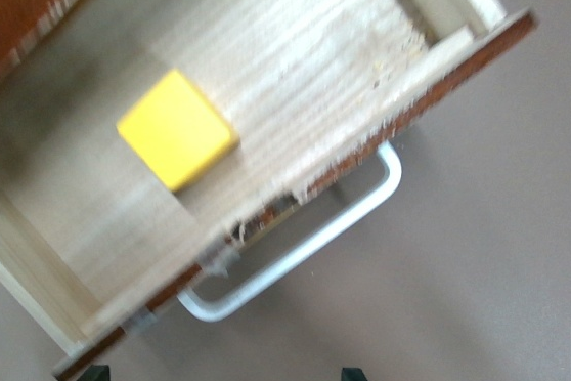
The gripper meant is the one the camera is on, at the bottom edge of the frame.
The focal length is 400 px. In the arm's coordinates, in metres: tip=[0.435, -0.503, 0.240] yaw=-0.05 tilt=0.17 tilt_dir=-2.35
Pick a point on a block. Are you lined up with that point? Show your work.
Block: pixel (177, 129)
Where the gripper would land: (252, 289)
Gap right in the picture ≈ -0.038 m
Gap up in the picture ≈ 0.103 m
Picture right, in the arm's axes = (cos(yaw), sin(yaw)) = (cos(-0.05), sin(-0.05)) = (0.999, -0.050)
Picture up, in the arm's axes = (-sin(yaw), cos(yaw)) = (0.050, 0.999)
Move = gap right × picture right + gap up × picture up = -0.038 × (0.999, -0.050) + 0.103 × (0.050, 0.999) = (-0.033, 0.105) m
Goal = tip + move = (0.435, -0.503) + (-0.033, 0.105) = (0.402, -0.398) m
Length of the move = √((-0.033)² + 0.105²) = 0.110 m
Lined up (within 0.02 m)? 0.110 ≥ 0.02, so no
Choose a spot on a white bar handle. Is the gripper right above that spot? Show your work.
White bar handle: pixel (309, 249)
Where the gripper would land: (252, 289)
Gap right in the picture ≈ 0.038 m
Gap up in the picture ≈ 0.027 m
Picture right, in the arm's axes = (cos(yaw), sin(yaw)) = (cos(-0.05), sin(-0.05)) = (0.999, -0.050)
Picture up, in the arm's axes = (-sin(yaw), cos(yaw)) = (0.050, 0.999)
Move = gap right × picture right + gap up × picture up = 0.038 × (0.999, -0.050) + 0.027 × (0.050, 0.999) = (0.039, 0.025) m
Goal = tip + move = (0.435, -0.503) + (0.039, 0.025) = (0.474, -0.478) m
Length of the move = √(0.039² + 0.025²) = 0.046 m
Lined up (within 0.02 m)? 0.046 ≥ 0.02, so no
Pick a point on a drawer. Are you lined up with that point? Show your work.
Drawer: pixel (54, 236)
Where the gripper would land: (252, 289)
Gap right in the picture ≈ -0.150 m
Gap up in the picture ≈ 0.030 m
Picture right, in the arm's axes = (cos(yaw), sin(yaw)) = (cos(-0.05), sin(-0.05)) = (0.999, -0.050)
Picture up, in the arm's axes = (-sin(yaw), cos(yaw)) = (0.050, 0.999)
Move = gap right × picture right + gap up × picture up = -0.150 × (0.999, -0.050) + 0.030 × (0.050, 0.999) = (-0.148, 0.037) m
Goal = tip + move = (0.435, -0.503) + (-0.148, 0.037) = (0.287, -0.466) m
Length of the move = √((-0.148)² + 0.037²) = 0.153 m
Lined up (within 0.02 m)? 0.153 ≥ 0.02, so no
